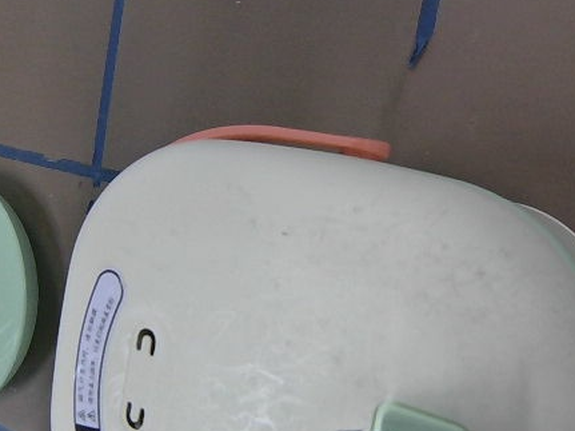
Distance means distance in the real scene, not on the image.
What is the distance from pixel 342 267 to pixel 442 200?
1.27 inches

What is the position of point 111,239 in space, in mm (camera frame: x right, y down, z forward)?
(-59, 8, 213)

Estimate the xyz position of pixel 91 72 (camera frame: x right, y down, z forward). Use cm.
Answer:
(-15.0, -10.9, 48.9)

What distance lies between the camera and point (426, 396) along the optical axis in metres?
0.155

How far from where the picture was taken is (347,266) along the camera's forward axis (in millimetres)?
168

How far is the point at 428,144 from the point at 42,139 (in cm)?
32.9

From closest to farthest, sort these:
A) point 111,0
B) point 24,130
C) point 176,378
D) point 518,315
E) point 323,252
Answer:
point 518,315
point 323,252
point 176,378
point 111,0
point 24,130

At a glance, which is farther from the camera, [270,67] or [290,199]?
[270,67]

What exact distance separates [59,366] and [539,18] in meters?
0.278

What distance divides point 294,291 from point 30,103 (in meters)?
0.427

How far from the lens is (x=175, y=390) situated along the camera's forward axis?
19.4cm

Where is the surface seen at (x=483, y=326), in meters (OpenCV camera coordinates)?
(0.049, 0.027, 0.151)

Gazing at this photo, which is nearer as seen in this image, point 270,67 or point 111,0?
point 270,67

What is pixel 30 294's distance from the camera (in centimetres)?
49.1

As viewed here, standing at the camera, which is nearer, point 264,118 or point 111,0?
point 264,118

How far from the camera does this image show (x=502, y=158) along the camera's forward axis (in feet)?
1.063

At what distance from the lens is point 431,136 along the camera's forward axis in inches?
13.57

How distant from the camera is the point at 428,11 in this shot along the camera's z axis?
1.140ft

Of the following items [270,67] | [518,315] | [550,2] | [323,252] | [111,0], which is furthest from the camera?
[111,0]

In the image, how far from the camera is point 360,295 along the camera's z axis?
0.540ft

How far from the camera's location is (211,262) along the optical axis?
18.9cm

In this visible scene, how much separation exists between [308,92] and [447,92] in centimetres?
8.8

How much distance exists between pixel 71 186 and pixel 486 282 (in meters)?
0.412
